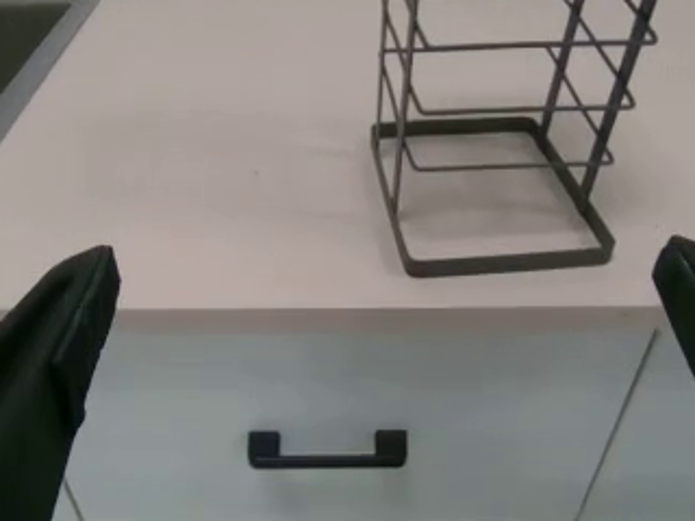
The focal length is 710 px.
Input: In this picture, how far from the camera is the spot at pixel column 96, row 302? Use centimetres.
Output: About 11.6 cm.
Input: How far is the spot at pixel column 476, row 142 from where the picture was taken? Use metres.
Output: I'd estimate 0.489 m.
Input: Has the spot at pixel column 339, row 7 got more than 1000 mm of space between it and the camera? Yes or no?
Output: No.
